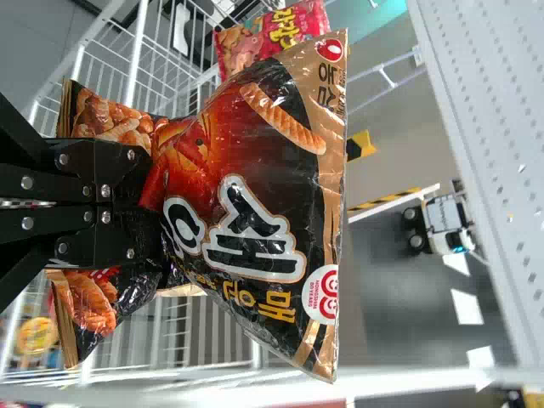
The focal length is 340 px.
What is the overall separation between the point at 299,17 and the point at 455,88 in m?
0.32

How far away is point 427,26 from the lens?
0.48m

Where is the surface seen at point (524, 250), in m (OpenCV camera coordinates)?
(0.252, 0.049, 0.335)

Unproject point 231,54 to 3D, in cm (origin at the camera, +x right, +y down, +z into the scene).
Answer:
(-8.5, -28.4, 64.2)

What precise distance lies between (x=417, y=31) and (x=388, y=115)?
1.19m

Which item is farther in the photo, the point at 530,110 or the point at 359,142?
the point at 359,142

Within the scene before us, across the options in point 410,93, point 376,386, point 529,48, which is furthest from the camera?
point 410,93

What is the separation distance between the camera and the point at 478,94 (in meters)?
0.41

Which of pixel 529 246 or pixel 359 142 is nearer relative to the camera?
pixel 529 246

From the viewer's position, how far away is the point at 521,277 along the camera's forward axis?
33.1 cm

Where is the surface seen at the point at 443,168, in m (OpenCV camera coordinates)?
(0.929, -0.186, 1.849)

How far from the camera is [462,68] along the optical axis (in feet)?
1.41

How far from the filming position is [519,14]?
407mm

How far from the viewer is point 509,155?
1.209ft

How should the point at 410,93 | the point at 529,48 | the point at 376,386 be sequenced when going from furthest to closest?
the point at 410,93, the point at 529,48, the point at 376,386

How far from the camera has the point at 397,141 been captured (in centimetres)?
166.7

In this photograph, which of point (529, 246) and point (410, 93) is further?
point (410, 93)

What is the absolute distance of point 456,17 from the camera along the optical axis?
455mm

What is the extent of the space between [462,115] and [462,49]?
9.7cm

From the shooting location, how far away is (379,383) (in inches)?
10.99

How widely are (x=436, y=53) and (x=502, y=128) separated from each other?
0.488 ft

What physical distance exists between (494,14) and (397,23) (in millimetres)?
1523
